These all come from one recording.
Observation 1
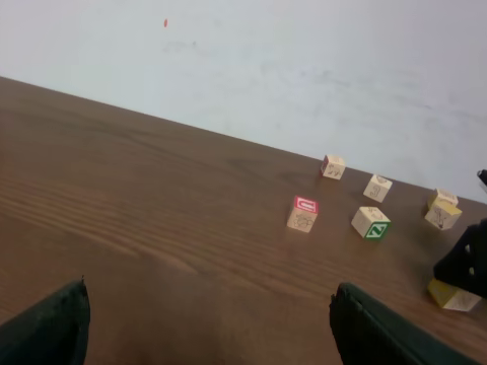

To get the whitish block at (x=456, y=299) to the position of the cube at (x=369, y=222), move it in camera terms 0.055 m left, 0.072 m up and 0.077 m forward.
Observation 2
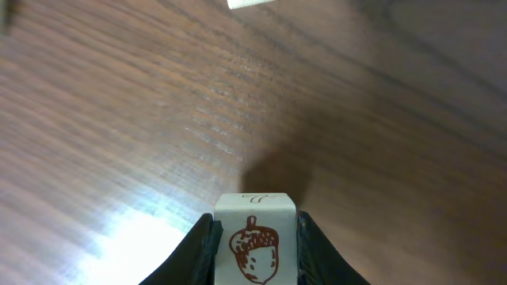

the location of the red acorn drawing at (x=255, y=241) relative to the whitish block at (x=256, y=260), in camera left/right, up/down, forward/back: 0.001 m left, 0.007 m up and 0.001 m forward
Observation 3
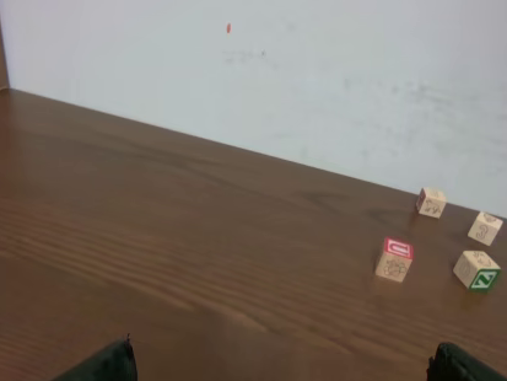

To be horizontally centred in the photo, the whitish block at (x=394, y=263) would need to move left.
